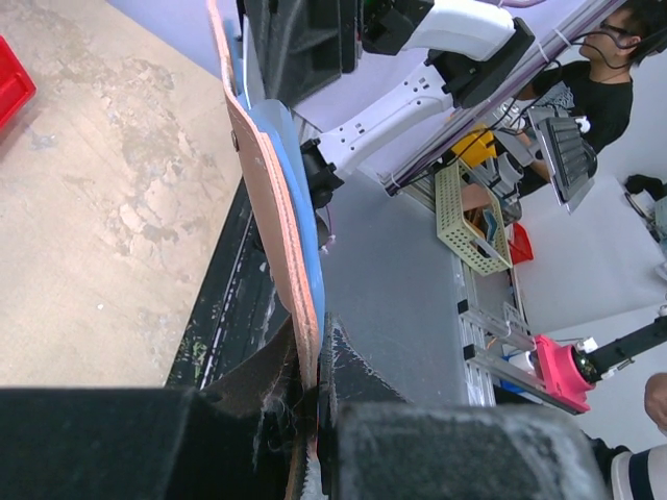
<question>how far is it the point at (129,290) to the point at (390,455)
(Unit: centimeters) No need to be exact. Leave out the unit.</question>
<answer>52</answer>
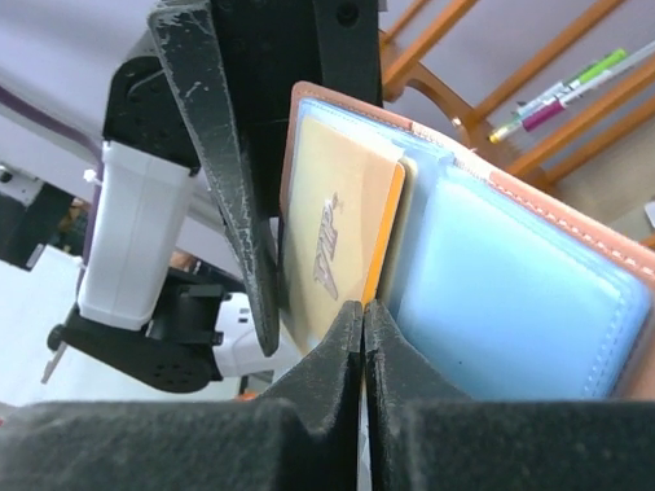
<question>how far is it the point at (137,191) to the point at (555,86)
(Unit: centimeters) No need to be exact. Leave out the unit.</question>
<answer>37</answer>
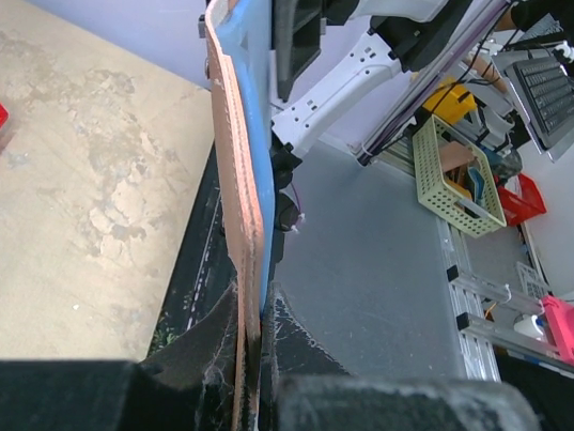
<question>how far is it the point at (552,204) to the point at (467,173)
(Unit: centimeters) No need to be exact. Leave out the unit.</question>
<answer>263</answer>
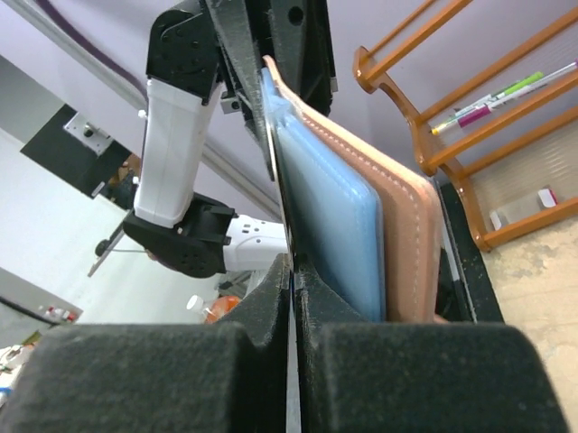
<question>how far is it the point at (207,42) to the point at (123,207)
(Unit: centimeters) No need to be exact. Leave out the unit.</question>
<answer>285</answer>
